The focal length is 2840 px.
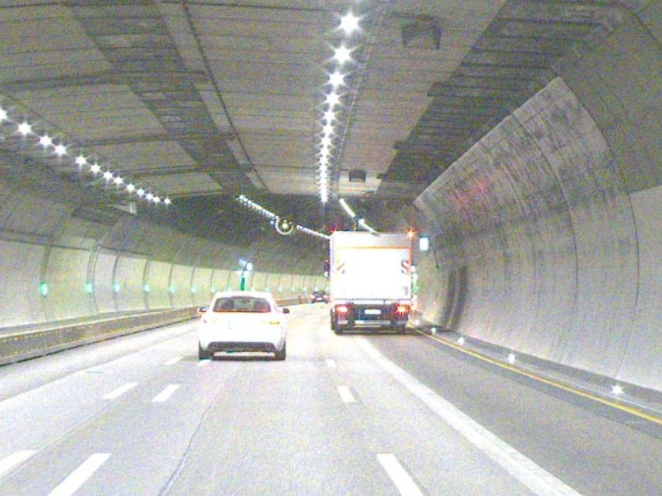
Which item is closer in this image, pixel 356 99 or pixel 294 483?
pixel 294 483

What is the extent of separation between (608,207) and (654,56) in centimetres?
1443

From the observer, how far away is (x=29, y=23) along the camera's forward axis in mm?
40860

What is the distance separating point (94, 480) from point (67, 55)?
25.2 m

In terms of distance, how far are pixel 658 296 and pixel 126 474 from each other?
23.9 meters

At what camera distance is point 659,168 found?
142ft

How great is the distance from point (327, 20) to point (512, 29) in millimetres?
2608

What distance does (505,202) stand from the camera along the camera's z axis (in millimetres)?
77659

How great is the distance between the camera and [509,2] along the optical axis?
36487 millimetres

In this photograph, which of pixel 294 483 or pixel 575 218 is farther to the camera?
pixel 575 218

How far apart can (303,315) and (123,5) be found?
20172 millimetres

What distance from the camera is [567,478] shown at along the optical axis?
22.4m

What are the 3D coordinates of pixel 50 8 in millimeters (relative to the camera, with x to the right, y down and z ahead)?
(-3821, -3244, 38821)

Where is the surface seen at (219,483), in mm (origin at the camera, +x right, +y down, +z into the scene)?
(-850, 1771, 21480)

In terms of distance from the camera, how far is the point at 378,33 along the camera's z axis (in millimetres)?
42012

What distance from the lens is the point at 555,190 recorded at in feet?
204

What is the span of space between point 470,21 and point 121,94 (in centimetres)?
1783

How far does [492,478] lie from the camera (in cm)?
2231

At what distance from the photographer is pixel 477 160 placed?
77.0 meters

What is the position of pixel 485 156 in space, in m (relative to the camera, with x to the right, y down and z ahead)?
(4.03, -2.36, 74.23)
